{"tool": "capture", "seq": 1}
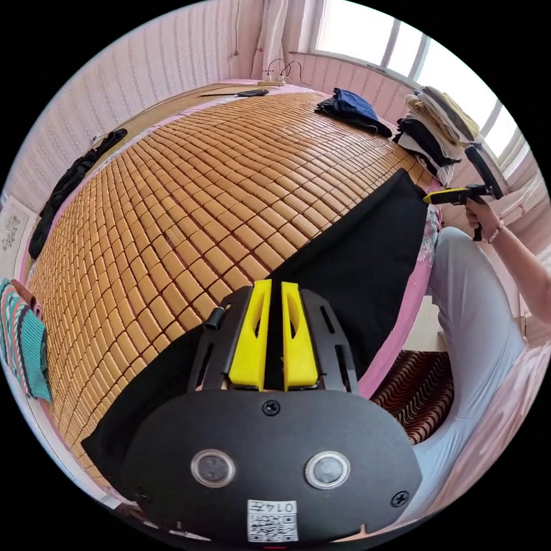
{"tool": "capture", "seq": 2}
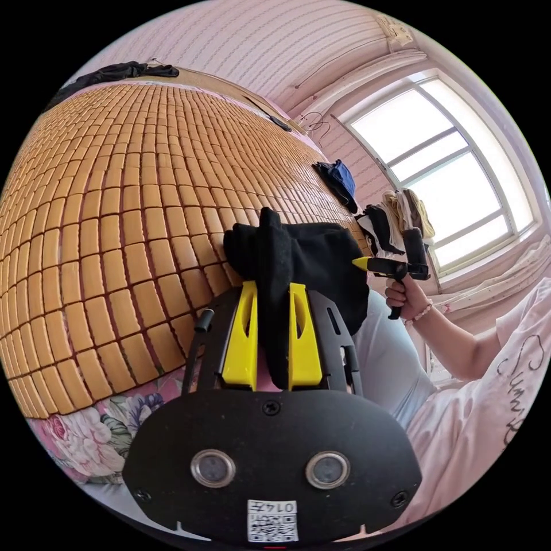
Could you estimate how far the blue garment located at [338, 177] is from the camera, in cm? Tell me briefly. Somewhere near 62.0cm.
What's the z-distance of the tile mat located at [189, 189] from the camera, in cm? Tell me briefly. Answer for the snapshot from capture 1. Around 23.6cm.
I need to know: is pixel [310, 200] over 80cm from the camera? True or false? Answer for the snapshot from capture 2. false
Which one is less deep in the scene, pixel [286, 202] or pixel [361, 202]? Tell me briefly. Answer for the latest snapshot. That would be pixel [286, 202].
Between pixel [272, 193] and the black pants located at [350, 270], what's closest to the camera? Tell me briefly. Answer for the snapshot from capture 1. The black pants located at [350, 270], it seems.
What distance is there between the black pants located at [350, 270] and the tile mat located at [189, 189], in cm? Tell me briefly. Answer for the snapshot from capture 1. Around 29.3cm.
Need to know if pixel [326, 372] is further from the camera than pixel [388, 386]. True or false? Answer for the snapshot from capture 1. false
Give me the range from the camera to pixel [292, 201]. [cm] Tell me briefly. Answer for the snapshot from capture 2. That's 35.0cm.
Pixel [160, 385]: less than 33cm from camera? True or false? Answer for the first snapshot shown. true
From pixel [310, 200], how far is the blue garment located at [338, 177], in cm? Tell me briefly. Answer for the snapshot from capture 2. Just about 36.0cm.
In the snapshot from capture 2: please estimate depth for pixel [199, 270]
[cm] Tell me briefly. Its depth is about 15.7cm.
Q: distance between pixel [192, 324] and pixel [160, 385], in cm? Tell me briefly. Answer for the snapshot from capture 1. About 8.7cm apart.
